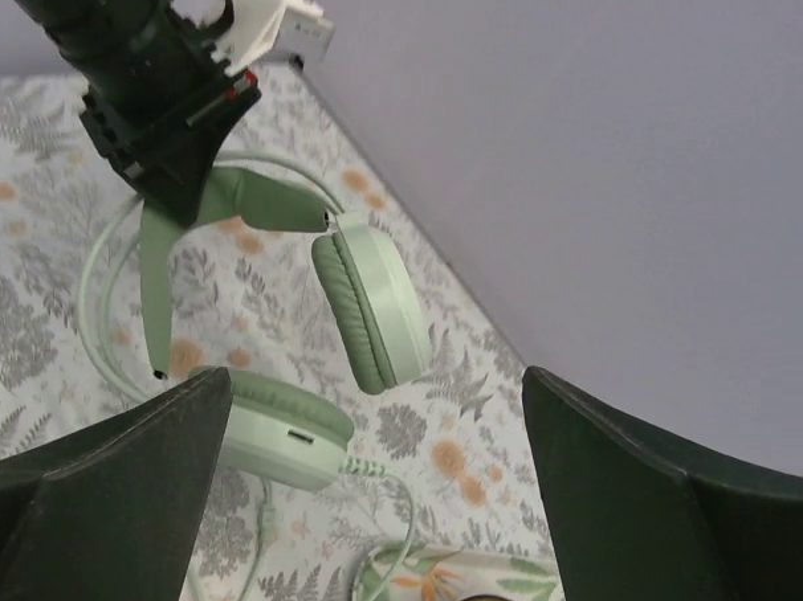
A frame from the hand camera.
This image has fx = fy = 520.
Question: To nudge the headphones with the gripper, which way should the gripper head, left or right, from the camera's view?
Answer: left

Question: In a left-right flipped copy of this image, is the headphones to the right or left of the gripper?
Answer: right

